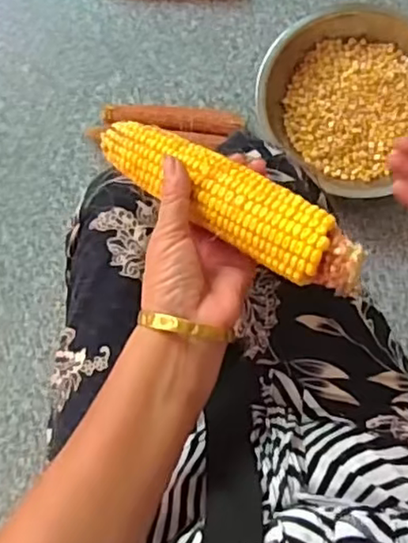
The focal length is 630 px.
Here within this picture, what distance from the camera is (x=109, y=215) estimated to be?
484mm

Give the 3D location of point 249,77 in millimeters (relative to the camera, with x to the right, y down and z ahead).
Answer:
(71, -300, 933)

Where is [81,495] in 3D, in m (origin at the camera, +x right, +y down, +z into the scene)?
(-0.061, 0.112, 0.342)

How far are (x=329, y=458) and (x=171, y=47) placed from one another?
2.417 feet

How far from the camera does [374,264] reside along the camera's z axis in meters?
0.874

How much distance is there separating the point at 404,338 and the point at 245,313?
465 millimetres

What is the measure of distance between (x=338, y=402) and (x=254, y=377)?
68 mm

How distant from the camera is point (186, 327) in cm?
37.4

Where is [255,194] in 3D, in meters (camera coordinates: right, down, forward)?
(0.033, -0.050, 0.389)

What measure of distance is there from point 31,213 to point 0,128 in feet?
0.459

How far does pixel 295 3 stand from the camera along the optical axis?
938 millimetres

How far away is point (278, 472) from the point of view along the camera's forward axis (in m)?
0.385

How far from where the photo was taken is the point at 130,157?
1.399 feet

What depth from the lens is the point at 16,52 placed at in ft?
3.207

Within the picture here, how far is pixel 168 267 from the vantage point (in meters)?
0.386

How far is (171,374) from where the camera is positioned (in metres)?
0.374
